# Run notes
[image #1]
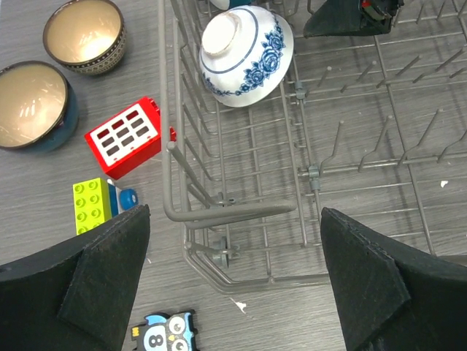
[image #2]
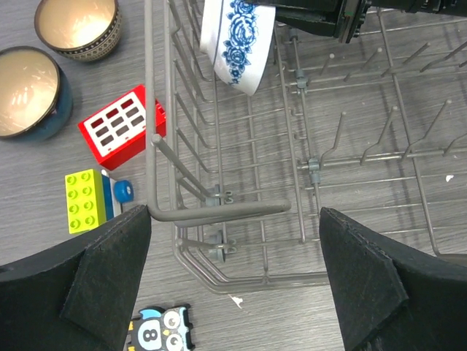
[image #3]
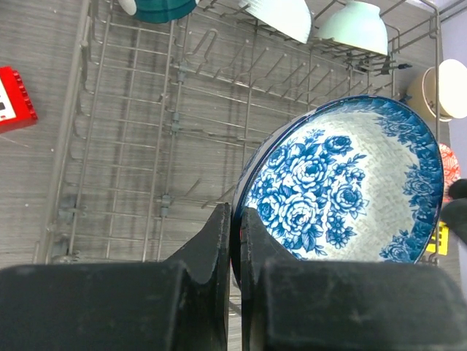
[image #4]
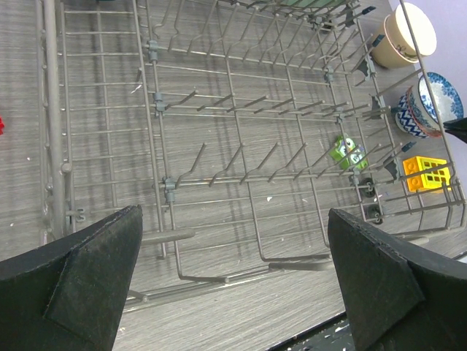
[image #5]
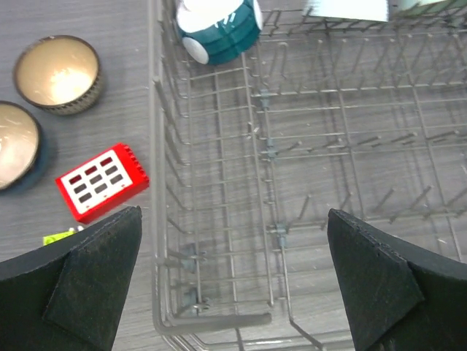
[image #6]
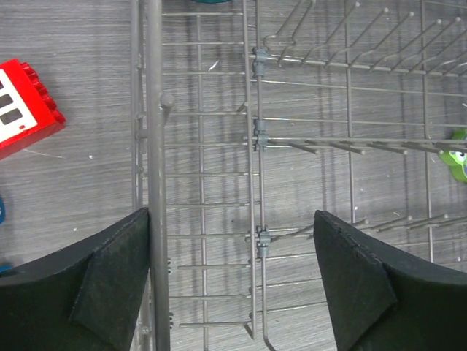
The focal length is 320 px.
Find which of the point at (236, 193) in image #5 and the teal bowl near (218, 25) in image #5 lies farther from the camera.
The point at (236, 193) in image #5
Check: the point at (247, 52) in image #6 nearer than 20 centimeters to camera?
Nope
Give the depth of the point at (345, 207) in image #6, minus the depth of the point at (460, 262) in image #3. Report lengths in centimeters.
-32.0 centimeters
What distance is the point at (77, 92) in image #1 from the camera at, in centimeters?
46.8 centimeters
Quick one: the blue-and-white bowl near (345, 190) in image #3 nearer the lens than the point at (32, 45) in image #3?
Yep
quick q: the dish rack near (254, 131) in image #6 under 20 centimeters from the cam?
Nope
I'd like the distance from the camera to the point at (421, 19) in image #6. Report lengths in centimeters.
42.2 centimeters
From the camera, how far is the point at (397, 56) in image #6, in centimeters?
41.4 centimeters
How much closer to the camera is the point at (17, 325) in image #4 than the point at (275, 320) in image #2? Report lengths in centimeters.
27.3 centimeters
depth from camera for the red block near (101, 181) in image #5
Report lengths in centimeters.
40.2 centimeters
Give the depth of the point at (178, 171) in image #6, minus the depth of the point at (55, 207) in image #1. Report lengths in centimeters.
-7.9 centimeters
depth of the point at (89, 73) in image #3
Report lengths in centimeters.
42.8 centimeters
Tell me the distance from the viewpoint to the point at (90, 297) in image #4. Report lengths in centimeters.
9.8 centimeters
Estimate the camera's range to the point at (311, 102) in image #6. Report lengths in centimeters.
38.0 centimeters
